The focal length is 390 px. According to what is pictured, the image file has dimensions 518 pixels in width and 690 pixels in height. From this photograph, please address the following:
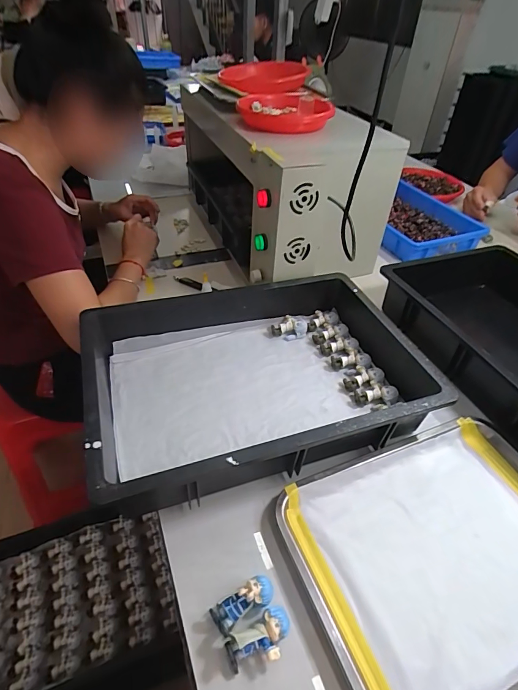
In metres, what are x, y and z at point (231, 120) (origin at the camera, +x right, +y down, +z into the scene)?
(-0.054, -0.443, 0.763)

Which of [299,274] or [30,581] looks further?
[30,581]

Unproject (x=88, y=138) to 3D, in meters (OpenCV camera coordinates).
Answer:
(-0.300, -0.364, 0.681)

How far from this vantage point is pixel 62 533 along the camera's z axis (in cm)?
86.6

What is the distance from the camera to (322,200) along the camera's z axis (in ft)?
2.042

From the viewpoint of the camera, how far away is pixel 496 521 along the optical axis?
18.53 inches

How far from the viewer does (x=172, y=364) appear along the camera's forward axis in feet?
2.053

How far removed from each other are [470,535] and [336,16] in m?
1.672

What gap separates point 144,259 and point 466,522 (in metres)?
0.717

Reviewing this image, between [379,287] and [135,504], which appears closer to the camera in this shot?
[135,504]

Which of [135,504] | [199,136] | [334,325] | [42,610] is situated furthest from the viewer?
[199,136]

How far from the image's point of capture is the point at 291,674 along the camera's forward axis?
35.5 cm

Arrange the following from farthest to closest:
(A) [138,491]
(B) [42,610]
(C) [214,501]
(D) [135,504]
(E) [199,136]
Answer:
(E) [199,136], (B) [42,610], (C) [214,501], (D) [135,504], (A) [138,491]

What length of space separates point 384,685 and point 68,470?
892 millimetres

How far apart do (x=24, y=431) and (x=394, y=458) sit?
2.797 feet

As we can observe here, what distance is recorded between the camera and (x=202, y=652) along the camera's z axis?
1.201 feet

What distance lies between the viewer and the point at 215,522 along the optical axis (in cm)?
45.4

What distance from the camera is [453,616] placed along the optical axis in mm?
390

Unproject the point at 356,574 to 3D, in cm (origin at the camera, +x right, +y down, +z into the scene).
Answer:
(10.4, 24.6, 41.5)

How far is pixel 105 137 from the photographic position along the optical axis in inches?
26.85

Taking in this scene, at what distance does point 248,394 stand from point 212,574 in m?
0.246

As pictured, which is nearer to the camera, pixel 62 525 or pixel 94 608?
pixel 94 608

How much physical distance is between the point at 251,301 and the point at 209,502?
0.326 meters
